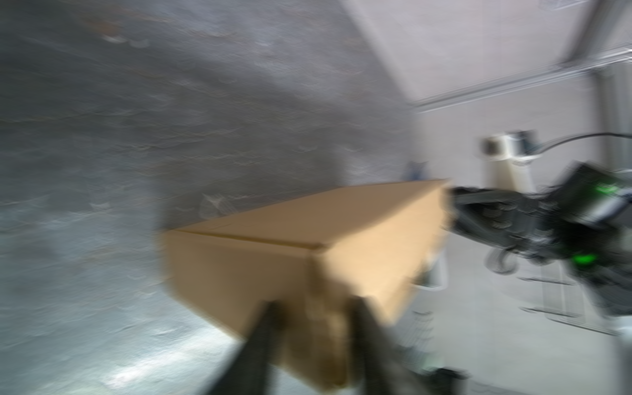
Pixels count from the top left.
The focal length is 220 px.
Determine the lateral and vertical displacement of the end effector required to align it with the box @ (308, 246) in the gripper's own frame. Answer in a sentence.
For a straight-on approach to the box @ (308, 246), shift the end effector 0.2 centimeters left and 3.0 centimeters up.

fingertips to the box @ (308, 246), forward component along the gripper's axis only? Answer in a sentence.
Moving straight along its axis, the tool tip reaches the level of the box @ (308, 246) after 0.6 centimeters.

